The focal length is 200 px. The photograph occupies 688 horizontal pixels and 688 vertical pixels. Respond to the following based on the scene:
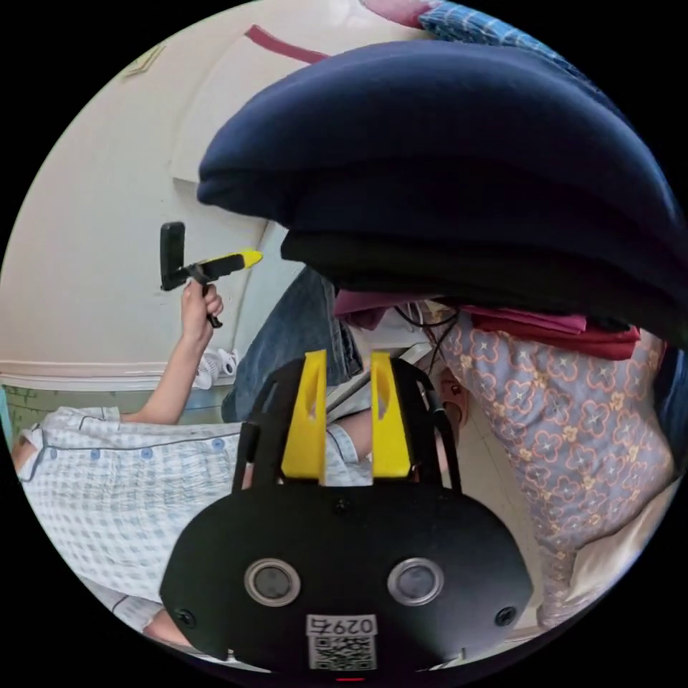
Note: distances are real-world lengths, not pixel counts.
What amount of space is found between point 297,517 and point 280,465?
2.2cm

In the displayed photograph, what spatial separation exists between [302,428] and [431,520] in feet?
0.177

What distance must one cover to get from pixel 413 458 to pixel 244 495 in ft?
0.182

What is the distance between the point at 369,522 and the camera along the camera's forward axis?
4.0cm

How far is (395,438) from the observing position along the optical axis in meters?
0.068

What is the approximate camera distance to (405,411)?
0.255ft

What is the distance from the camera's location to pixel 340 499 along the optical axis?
46 millimetres

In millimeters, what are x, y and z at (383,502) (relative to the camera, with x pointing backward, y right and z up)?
(-44, 11, -41)

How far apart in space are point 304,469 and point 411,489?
0.114 ft

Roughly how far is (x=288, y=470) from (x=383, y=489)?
0.105ft

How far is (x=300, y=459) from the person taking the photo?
0.205ft

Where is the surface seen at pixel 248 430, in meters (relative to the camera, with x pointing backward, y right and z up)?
(-0.071, -0.038, -0.032)

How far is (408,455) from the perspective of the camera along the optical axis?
0.204ft

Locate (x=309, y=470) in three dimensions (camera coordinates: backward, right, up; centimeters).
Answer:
(-5.9, -1.2, -4.0)

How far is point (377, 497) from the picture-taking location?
0.046m

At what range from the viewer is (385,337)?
1.426 feet

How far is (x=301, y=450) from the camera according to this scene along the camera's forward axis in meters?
0.065
